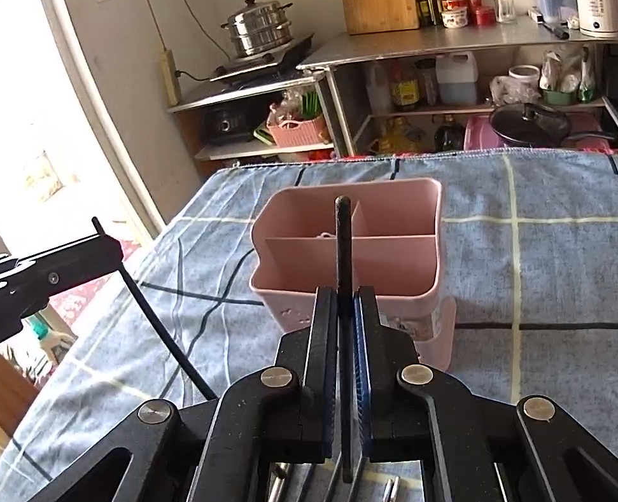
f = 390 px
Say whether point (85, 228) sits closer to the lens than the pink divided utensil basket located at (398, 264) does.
No.
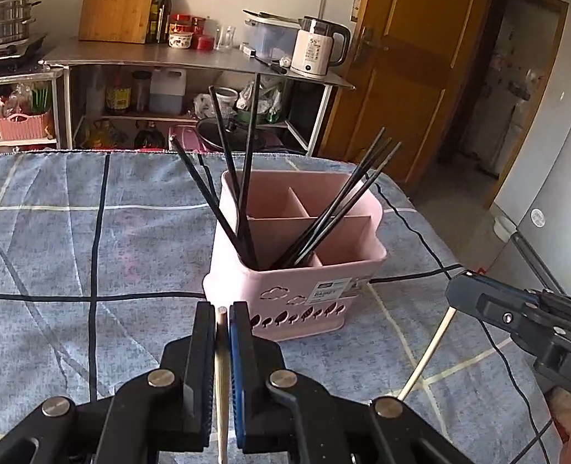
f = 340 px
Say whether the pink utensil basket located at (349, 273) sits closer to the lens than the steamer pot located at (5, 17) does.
Yes.
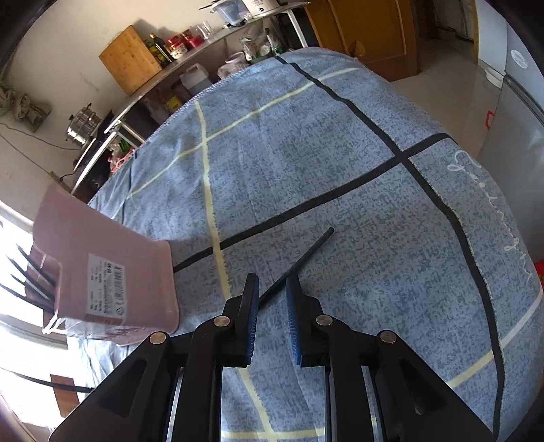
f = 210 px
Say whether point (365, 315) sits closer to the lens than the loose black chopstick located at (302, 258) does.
Yes.
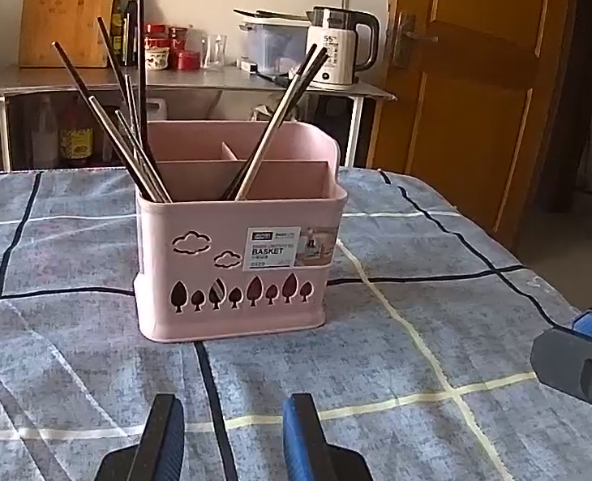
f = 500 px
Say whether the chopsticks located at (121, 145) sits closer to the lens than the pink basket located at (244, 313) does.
Yes.
